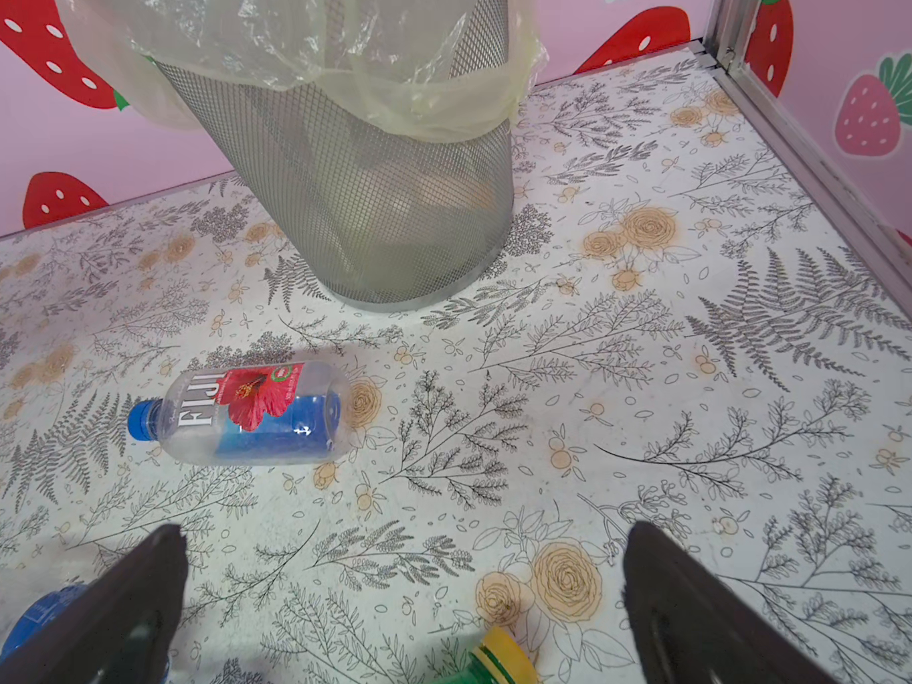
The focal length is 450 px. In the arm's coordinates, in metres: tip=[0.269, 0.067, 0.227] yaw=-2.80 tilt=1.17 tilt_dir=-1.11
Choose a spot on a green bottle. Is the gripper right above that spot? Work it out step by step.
Green bottle: at (495, 679)
Spot straight below the gripper: (501, 639)
Offset right in the picture: about -0.004 m
Offset up in the picture: about -0.015 m
Picture right, in the arm's axes = (cos(yaw), sin(yaw)) = (cos(-2.80), sin(-2.80)) = (-0.942, -0.335)
Picture up, in the arm's axes = (-sin(yaw), cos(yaw)) = (0.335, -0.942)
Move = offset right * picture right + offset up * picture up = -0.004 * (-0.942, -0.335) + (-0.015) * (0.335, -0.942) = (-0.001, 0.015) m
New position = tip + move = (0.269, 0.067) + (-0.001, 0.015) = (0.268, 0.082) m
Length of the move = sqrt((-0.001)^2 + 0.015^2) = 0.015 m
Lined up (within 0.02 m)? 0.015 < 0.02, so yes
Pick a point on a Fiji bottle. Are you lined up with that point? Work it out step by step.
Fiji bottle: at (263, 414)
Spot straight below the gripper: (501, 639)
Offset right in the picture: about -0.144 m
Offset up in the picture: about 0.116 m
Picture right, in the arm's axes = (cos(yaw), sin(yaw)) = (cos(-2.80), sin(-2.80)) = (-0.942, -0.335)
Picture up, in the arm's axes = (-sin(yaw), cos(yaw)) = (0.335, -0.942)
Move = offset right * picture right + offset up * picture up = -0.144 * (-0.942, -0.335) + 0.116 * (0.335, -0.942) = (0.175, -0.061) m
New position = tip + move = (0.269, 0.067) + (0.175, -0.061) = (0.444, 0.006) m
Length of the move = sqrt(0.175^2 + (-0.061)^2) = 0.185 m
Lined up (within 0.02 m)? 0.185 >= 0.02, so no
